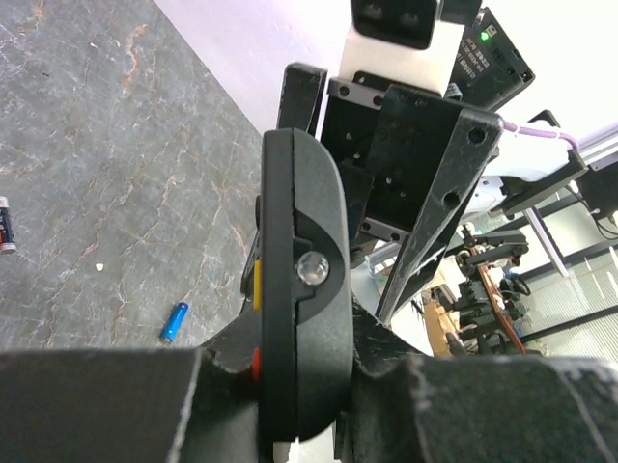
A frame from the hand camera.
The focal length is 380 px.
Camera-wise, point <85, 155> or point <86, 372>, which is closer?
point <86, 372>
Out of point <574, 27> and point <51, 395>, which one is the farther away?
point <574, 27>
dist point <51, 395> to point <232, 101>?
28.1 inches
